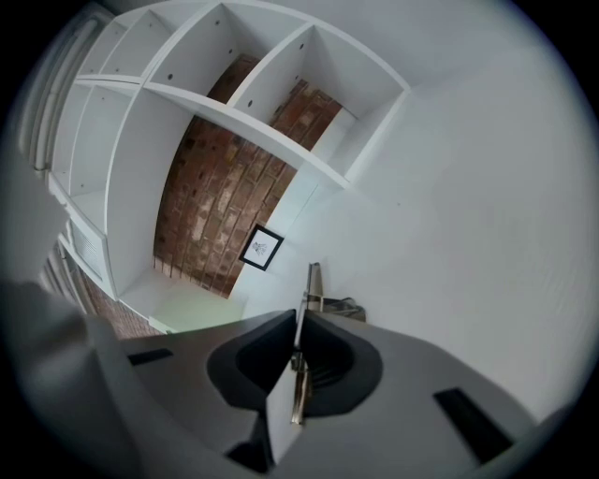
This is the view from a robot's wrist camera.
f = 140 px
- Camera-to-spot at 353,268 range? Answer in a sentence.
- The depth is 0.149m.
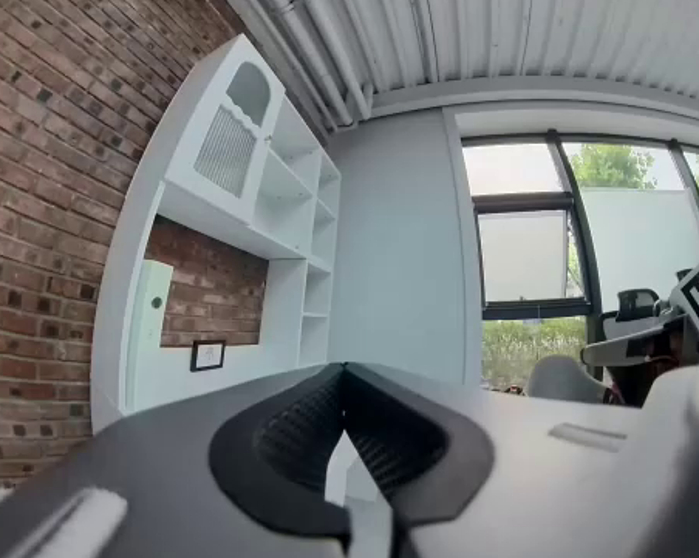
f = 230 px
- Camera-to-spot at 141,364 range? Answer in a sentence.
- The depth is 0.378m.
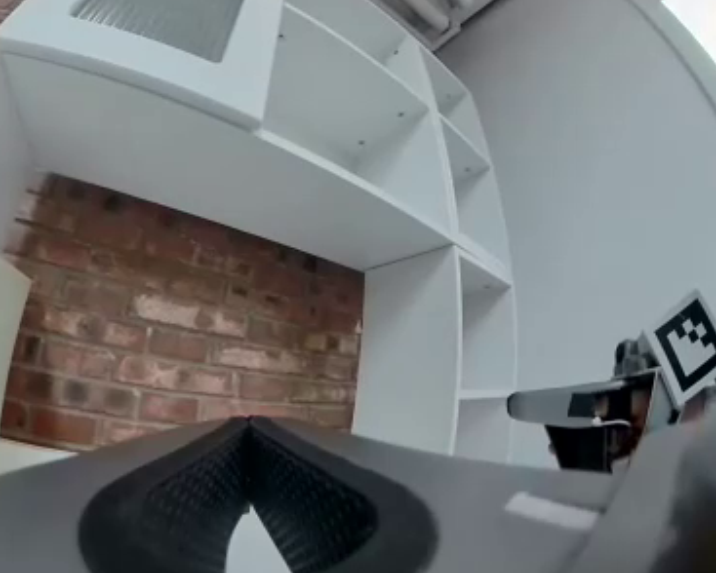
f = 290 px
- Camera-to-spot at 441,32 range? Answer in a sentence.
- The depth is 1.271m.
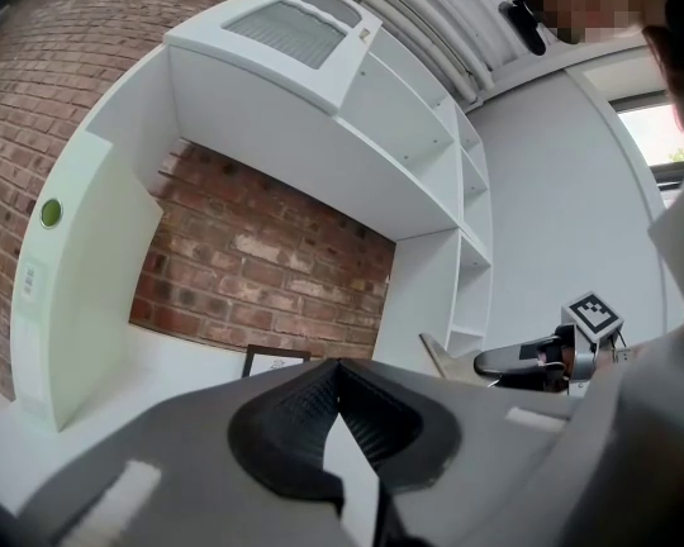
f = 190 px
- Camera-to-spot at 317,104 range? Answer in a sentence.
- The depth is 0.225m.
